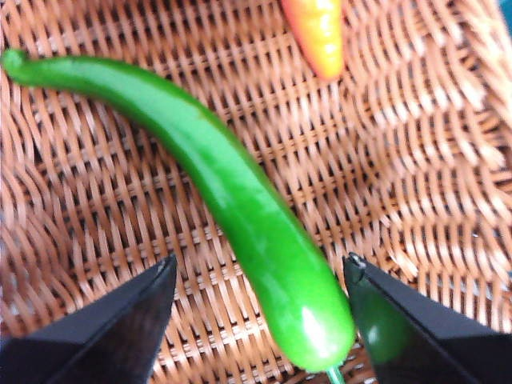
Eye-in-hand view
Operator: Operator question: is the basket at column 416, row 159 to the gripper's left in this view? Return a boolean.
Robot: False
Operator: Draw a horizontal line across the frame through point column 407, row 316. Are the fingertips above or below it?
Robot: In the frame, the fingertips are above point column 407, row 316.
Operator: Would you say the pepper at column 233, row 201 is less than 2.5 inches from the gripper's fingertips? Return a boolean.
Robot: True
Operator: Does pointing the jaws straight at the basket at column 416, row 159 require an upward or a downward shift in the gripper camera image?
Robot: Up.
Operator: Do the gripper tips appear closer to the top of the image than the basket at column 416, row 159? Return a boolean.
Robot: False.
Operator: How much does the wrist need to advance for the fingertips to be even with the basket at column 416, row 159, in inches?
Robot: Approximately 1 inch.
